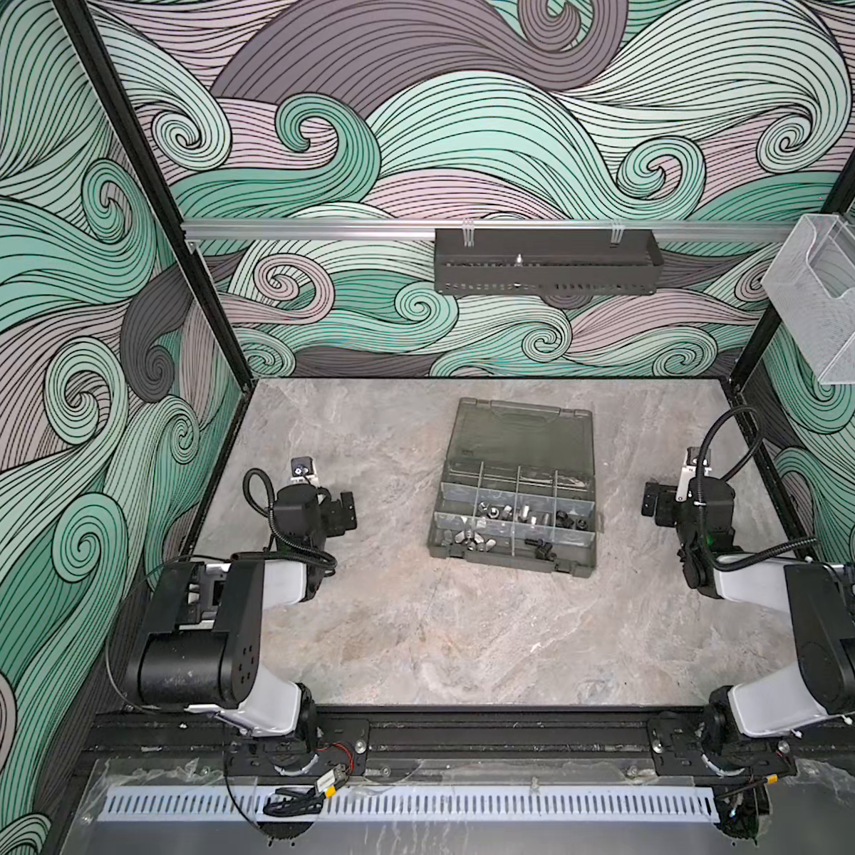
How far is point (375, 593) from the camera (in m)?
0.91
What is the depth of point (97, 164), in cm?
78.8
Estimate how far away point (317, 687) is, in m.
0.81
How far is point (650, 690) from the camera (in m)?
0.81
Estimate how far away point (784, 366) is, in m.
1.11
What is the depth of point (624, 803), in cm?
71.2
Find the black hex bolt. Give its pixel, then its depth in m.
(543, 552), 0.934 m
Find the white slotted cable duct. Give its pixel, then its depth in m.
(331, 803), 0.712 m
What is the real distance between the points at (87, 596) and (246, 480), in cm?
27.8
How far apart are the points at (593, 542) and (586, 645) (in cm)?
17.2
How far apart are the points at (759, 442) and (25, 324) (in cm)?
133.1
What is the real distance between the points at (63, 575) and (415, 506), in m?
0.55
